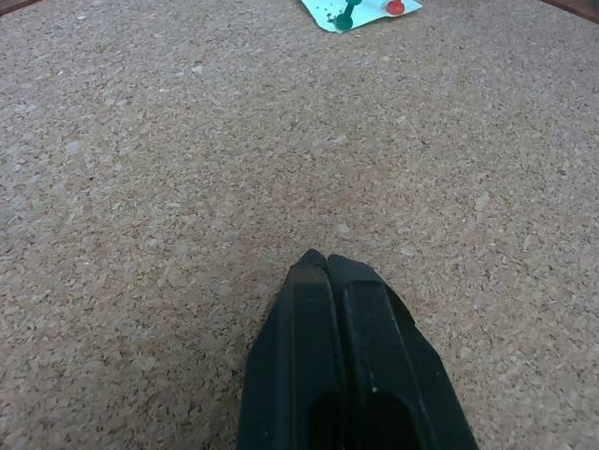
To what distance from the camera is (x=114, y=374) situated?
3.38 inches

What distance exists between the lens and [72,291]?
0.095m

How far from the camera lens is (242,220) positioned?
111 mm

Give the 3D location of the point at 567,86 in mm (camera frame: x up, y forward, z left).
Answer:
(56, 161, -108)

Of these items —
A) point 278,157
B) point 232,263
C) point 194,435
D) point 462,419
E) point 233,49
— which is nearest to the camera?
point 462,419

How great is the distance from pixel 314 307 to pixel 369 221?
49 millimetres

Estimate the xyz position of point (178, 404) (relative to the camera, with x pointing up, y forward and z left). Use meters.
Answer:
(-0.039, 0.084, 0.026)

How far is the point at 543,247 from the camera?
0.378 feet

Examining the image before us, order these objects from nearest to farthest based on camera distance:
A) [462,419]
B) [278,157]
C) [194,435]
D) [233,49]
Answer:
[462,419]
[194,435]
[278,157]
[233,49]

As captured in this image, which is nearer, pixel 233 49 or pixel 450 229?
pixel 450 229

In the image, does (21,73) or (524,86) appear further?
(524,86)

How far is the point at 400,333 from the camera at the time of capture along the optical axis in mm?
67

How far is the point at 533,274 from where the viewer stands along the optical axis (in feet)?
0.361

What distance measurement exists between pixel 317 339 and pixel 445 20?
173 millimetres

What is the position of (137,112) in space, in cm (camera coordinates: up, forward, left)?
(3.7, 13.1, 5.4)

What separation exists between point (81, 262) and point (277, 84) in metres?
0.089

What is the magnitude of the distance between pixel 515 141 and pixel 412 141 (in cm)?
3.8

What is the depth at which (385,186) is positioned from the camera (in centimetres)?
12.3

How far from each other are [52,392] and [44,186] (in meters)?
0.059

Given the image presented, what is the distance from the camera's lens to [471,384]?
3.61 inches

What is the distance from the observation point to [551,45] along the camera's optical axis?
0.176 meters

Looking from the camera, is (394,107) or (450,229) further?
(394,107)

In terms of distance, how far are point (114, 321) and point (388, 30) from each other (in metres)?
0.155
